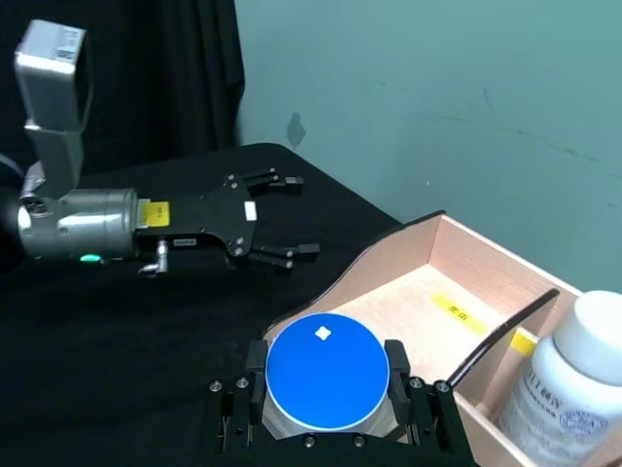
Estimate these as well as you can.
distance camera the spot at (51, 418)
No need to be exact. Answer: Maybe 31 centimeters.
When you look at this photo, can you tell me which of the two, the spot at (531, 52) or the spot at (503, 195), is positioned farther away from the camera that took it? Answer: It's the spot at (503, 195).
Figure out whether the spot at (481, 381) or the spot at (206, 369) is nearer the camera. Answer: the spot at (481, 381)
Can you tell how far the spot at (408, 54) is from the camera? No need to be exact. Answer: 49 centimeters, roughly.
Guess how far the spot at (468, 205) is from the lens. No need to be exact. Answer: I'd estimate 48 centimeters.
